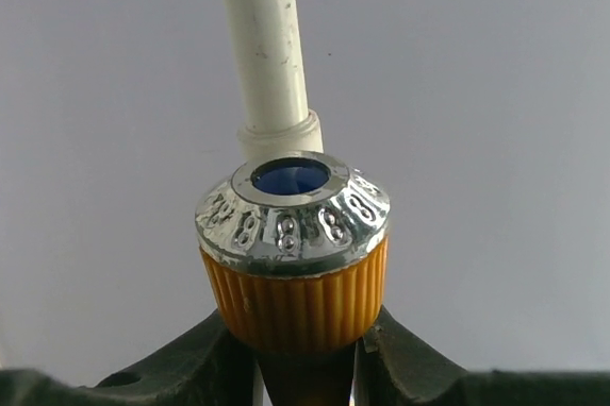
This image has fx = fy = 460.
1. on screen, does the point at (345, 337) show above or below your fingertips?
below
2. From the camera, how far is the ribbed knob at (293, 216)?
about 8.5 cm
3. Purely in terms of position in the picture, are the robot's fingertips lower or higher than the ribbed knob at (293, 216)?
lower
